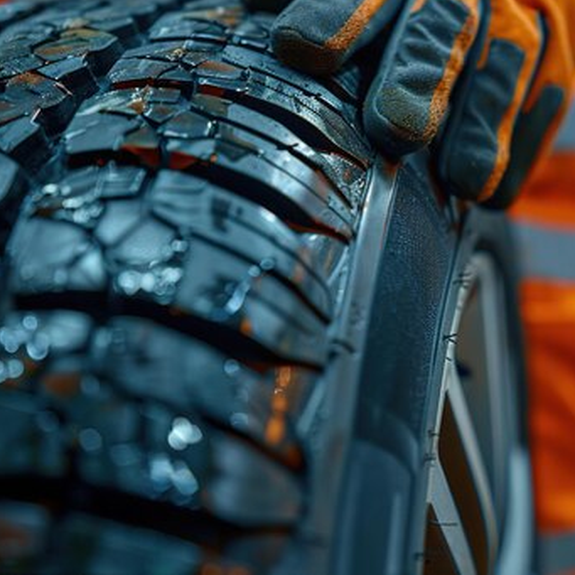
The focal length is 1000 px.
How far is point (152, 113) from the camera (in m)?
0.280
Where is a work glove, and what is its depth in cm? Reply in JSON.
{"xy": [442, 22], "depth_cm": 33.4}
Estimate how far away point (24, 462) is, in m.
0.230
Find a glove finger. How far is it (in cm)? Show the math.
Pixel: (486, 115)
Opposite edges: (459, 196), (523, 26)
Apparent span = √((523 − 459)² + (196 − 26)²) = 182 px
Actual span ≈ 6.4 cm
Depth = focal length × actual span / apparent span = 1000 × 6.4 / 182 = 35.2 cm
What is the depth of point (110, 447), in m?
0.231
